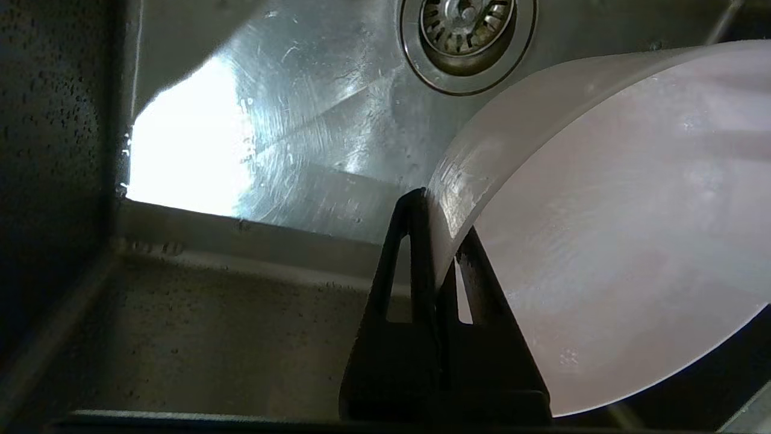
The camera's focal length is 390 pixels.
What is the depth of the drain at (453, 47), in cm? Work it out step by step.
Actual size ~ 10.3 cm
Edges: (403, 47), (526, 47)
Apparent size = 526 - 403 = 123 px
Distance = focal length * actual size / apparent size = 390 * 10.3 / 123 = 32.7 cm
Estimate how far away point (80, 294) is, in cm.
28.3
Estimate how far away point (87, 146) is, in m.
0.250
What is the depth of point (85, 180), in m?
0.257
